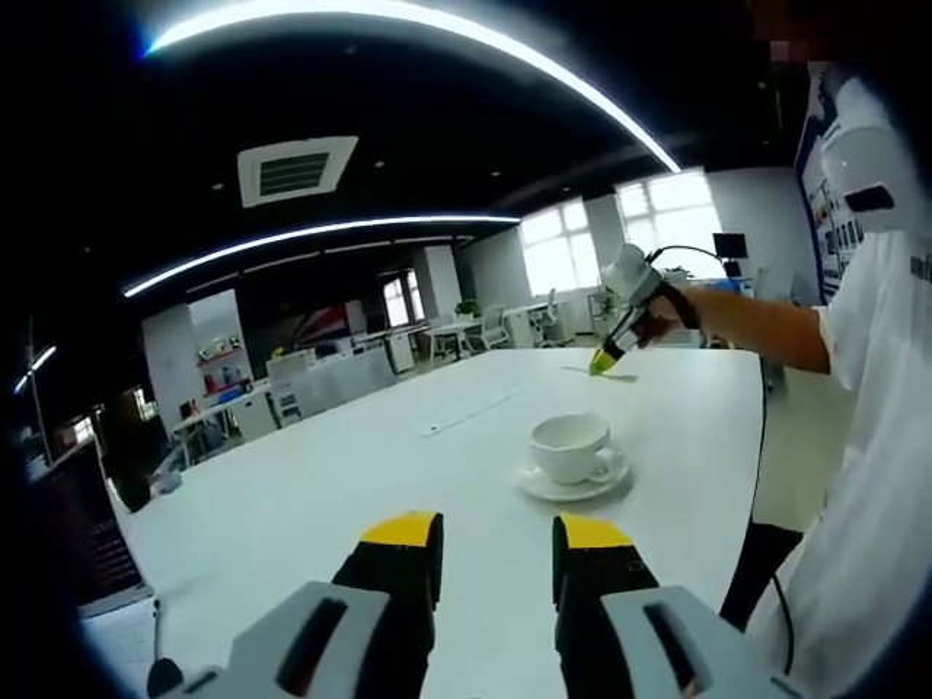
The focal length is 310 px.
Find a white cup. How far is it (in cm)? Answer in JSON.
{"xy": [571, 452], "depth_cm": 31.9}
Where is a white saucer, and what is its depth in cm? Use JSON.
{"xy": [535, 484], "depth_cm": 37.3}
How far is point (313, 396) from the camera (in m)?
1.072
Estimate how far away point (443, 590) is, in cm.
23.8
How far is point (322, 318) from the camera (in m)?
4.692
